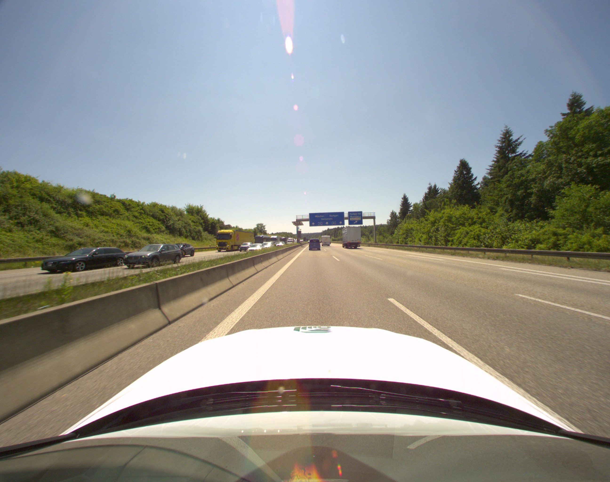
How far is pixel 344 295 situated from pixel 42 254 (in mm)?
28873

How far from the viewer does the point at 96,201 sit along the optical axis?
33.2m

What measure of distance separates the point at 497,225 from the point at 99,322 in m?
28.5

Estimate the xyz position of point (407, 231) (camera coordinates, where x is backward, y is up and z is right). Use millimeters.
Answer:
(-44885, 1585, 19243)

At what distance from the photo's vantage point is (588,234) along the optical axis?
46.8 feet

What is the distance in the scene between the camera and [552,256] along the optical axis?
13.3 metres

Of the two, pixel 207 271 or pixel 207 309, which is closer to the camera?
pixel 207 309

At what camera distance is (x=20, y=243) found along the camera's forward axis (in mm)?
19646

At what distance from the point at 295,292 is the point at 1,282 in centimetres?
1429

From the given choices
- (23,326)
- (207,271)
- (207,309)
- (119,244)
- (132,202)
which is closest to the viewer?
(23,326)

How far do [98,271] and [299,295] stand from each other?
15.1 m

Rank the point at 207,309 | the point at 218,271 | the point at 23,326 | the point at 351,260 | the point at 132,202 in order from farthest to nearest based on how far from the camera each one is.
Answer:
the point at 132,202
the point at 351,260
the point at 218,271
the point at 207,309
the point at 23,326

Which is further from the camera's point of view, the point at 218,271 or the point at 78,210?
the point at 78,210

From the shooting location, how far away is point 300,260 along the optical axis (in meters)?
17.2

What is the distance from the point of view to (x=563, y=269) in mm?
9946

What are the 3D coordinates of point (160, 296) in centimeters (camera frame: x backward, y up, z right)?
(-432, -106, -282)

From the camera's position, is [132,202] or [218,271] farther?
[132,202]

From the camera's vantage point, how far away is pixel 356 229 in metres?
40.6

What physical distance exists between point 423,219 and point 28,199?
51.1 meters

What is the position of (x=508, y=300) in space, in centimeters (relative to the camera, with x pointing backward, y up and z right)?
(-535, -141, 468)

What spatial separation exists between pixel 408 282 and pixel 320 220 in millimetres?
52555

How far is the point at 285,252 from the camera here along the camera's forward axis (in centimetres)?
2411

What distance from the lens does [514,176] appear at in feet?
172
